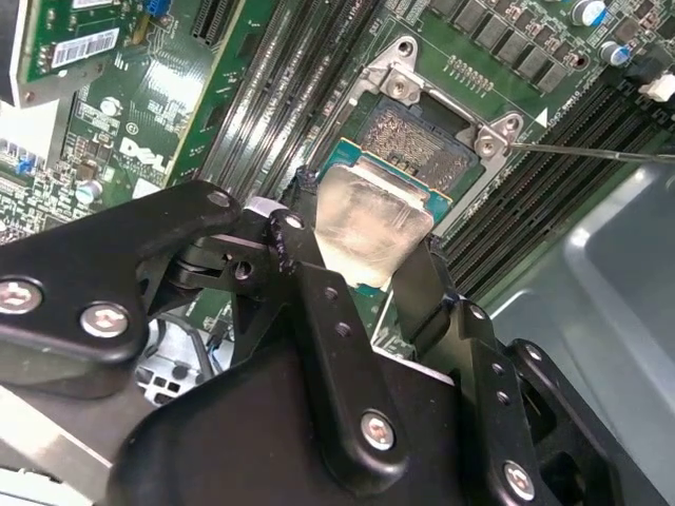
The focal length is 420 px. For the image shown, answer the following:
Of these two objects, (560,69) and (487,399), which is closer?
(487,399)

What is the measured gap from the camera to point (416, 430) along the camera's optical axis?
7.4 centimetres

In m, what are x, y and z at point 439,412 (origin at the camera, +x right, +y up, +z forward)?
(0.020, -0.032, 0.082)

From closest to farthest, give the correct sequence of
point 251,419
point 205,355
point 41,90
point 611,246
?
1. point 251,419
2. point 41,90
3. point 611,246
4. point 205,355

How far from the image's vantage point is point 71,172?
194 mm

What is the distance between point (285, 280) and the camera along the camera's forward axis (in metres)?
0.093

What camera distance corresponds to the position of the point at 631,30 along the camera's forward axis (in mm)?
153

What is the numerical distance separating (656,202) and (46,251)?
0.707 ft

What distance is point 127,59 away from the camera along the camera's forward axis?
6.48 inches

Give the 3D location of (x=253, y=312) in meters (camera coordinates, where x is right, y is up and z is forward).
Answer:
(-0.021, -0.016, 0.106)

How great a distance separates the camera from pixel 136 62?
0.542 ft

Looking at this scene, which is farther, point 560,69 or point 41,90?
point 560,69

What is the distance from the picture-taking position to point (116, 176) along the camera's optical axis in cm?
19.5

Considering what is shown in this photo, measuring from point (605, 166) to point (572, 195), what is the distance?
1.8cm

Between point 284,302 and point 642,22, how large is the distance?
0.169 metres

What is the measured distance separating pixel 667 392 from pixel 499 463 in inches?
4.41

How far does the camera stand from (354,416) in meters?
0.062

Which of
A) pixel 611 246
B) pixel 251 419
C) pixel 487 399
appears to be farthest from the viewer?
pixel 611 246

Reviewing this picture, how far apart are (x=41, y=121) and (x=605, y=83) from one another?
229mm

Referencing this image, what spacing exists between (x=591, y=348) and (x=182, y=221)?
0.547 ft

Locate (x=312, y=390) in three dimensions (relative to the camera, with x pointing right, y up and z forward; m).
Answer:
(-0.004, -0.023, 0.069)

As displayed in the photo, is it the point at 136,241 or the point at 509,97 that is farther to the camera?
the point at 509,97

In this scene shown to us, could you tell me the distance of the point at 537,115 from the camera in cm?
17.3
